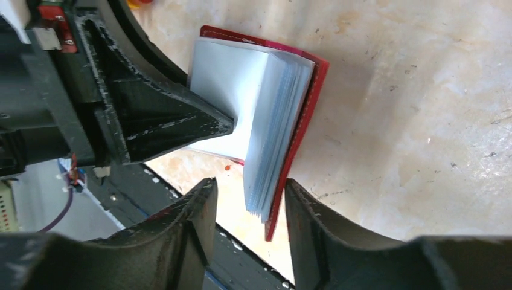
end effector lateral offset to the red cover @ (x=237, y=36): 10 millimetres left
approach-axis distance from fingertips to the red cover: 117 millimetres
